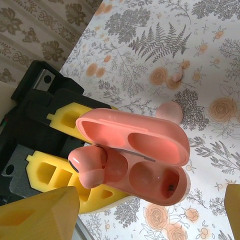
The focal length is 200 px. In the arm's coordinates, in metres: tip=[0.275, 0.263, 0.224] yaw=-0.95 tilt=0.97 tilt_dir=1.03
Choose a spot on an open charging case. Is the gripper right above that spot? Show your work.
Open charging case: at (153, 167)
Spot straight below the gripper: (152, 194)
Gap right in the picture ~ 0.001 m
Gap up in the picture ~ 0.013 m
Picture right, in the arm's axes = (cos(yaw), sin(yaw)) = (cos(-0.95), sin(-0.95)) = (0.582, -0.813)
Picture up, in the arm's axes = (-sin(yaw), cos(yaw)) = (0.813, 0.582)
Move = gap right * picture right + gap up * picture up = 0.001 * (0.582, -0.813) + 0.013 * (0.813, 0.582) = (0.011, 0.007) m
Target = tip + move = (0.275, 0.263) + (0.011, 0.007) = (0.286, 0.270) m
Distance to move = sqrt(0.011**2 + 0.007**2) = 0.013 m
Lined up (within 0.02 m)? 0.013 < 0.02, so yes
